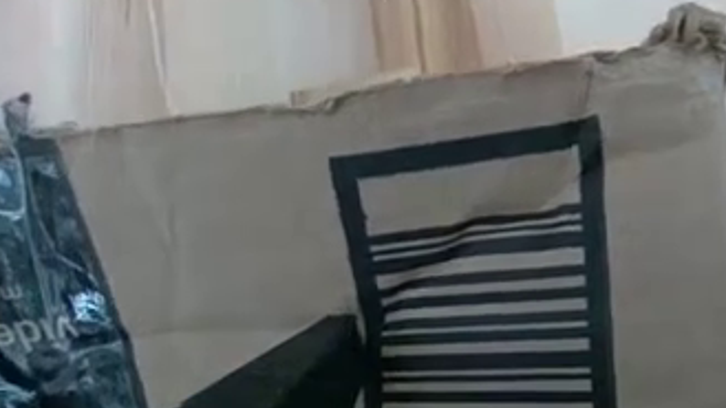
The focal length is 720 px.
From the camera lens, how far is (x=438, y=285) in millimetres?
109

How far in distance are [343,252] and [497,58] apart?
0.117m

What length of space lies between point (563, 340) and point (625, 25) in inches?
5.14

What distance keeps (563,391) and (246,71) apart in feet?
0.570

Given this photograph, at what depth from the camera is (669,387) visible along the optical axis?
0.300 feet

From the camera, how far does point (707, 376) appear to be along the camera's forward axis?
3.46 inches

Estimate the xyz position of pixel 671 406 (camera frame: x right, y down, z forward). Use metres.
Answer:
(0.042, 0.027, 0.091)

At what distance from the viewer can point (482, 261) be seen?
0.106 m

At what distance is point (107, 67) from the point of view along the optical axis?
0.266 m

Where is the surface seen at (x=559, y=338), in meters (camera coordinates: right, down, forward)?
(0.028, 0.020, 0.100)

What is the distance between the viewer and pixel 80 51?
0.272m

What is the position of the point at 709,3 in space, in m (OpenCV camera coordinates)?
(0.097, -0.057, 0.191)

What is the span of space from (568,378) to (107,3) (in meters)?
0.232

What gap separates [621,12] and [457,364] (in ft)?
0.451

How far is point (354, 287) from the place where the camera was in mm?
115

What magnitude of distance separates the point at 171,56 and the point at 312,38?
5.2 cm

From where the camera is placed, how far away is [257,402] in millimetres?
76

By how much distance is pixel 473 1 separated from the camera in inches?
8.64
